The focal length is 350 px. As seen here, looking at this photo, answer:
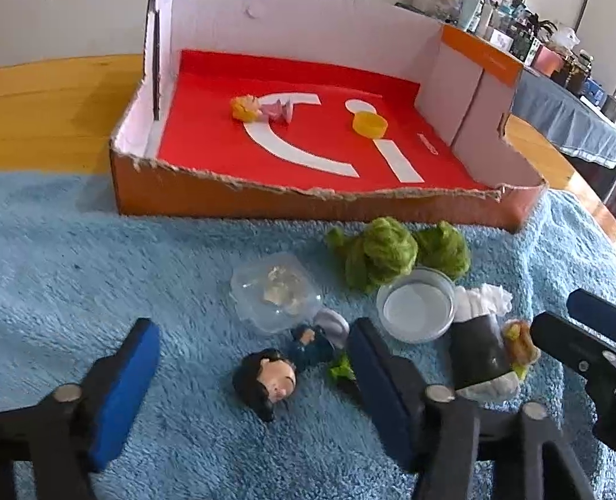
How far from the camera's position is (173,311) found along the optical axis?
0.143 meters

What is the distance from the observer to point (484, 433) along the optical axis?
0.223 feet

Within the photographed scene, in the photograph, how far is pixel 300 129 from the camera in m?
0.270

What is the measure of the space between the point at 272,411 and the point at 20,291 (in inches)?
4.97

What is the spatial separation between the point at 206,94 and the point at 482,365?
0.287 m

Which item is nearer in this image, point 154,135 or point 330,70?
point 154,135

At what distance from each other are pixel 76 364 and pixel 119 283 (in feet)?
0.146

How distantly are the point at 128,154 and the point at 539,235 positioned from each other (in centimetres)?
31.5

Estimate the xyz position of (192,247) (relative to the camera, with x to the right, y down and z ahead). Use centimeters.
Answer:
(-5.7, -0.1, 16.8)

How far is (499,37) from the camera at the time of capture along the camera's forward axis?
3.326 feet

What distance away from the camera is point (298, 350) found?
0.134 metres

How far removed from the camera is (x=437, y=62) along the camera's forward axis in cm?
32.5

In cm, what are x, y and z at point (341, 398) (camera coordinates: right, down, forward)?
(1.5, 6.2, 13.8)

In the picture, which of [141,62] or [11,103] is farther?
[141,62]

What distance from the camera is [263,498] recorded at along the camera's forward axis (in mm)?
103

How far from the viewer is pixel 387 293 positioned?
169 mm

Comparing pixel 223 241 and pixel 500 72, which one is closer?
pixel 223 241
